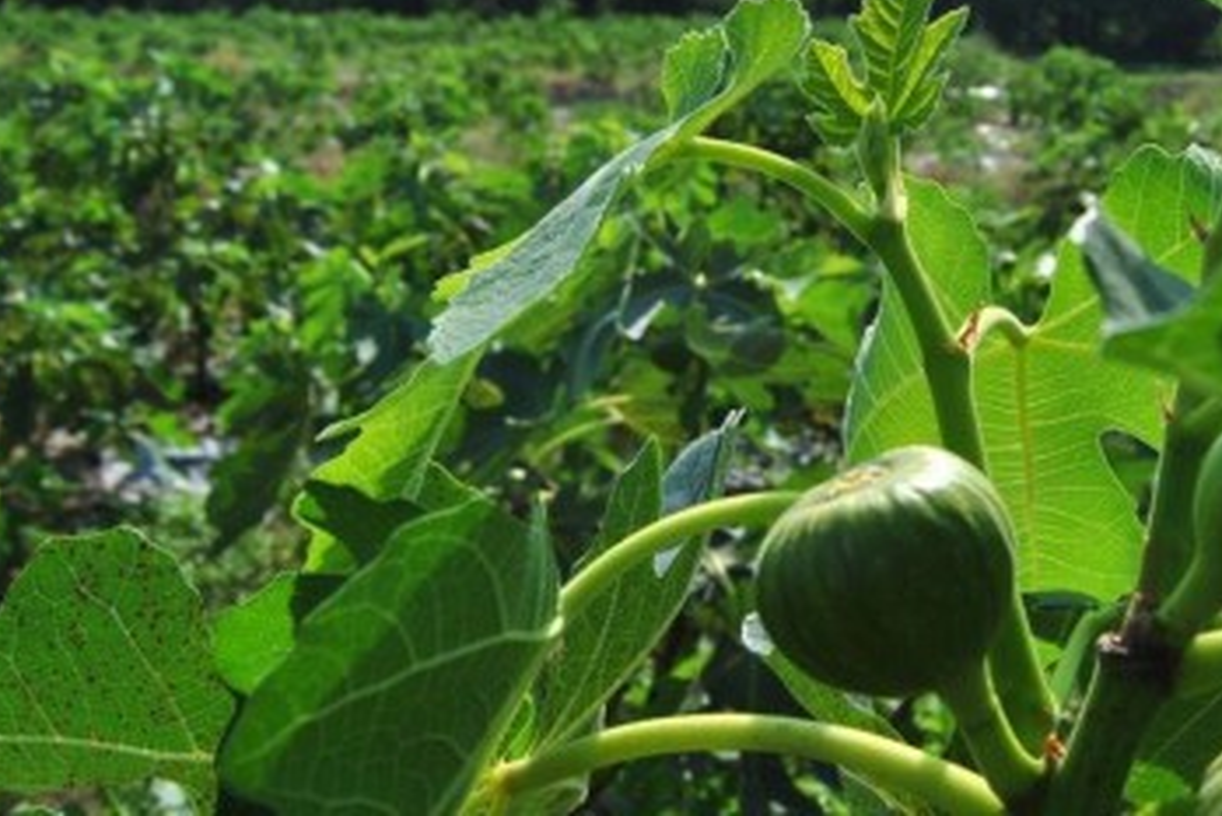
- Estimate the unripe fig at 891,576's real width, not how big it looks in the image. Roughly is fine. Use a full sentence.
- To fit around the unripe fig at 891,576, the fingers should spread 4 centimeters.
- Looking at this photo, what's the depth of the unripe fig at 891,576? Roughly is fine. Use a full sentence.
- Looking through the camera, the unripe fig at 891,576 is about 54 centimeters away.
